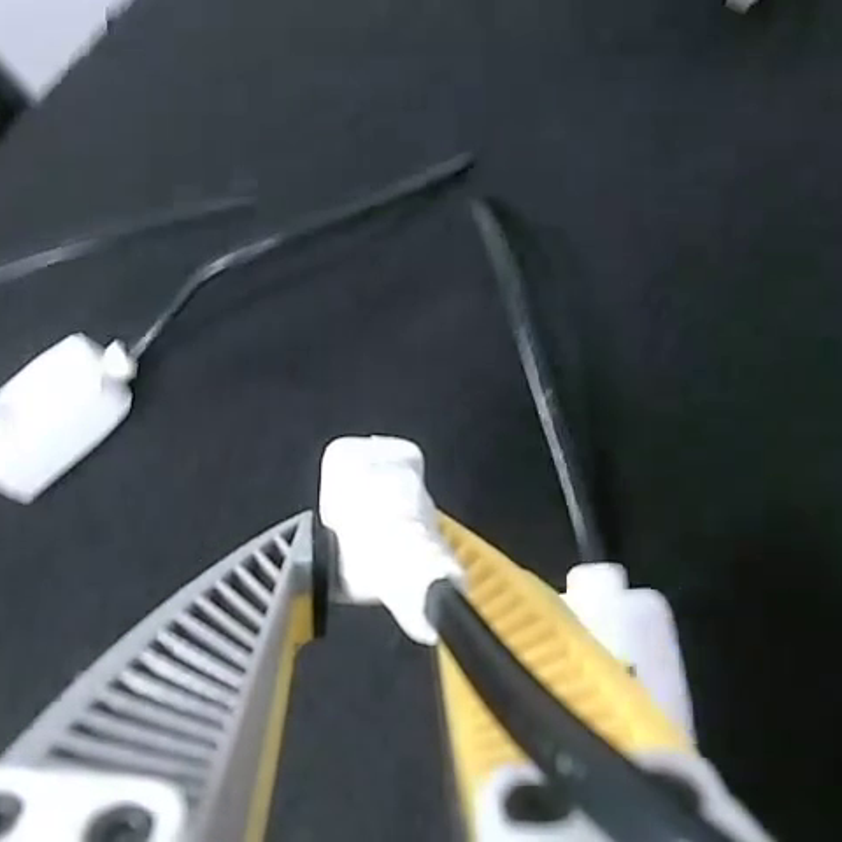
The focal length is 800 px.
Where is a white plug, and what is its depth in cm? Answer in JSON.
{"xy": [376, 490], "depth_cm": 12.3}
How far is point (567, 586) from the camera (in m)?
0.18
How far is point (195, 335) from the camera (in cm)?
26.7
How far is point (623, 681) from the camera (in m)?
0.09
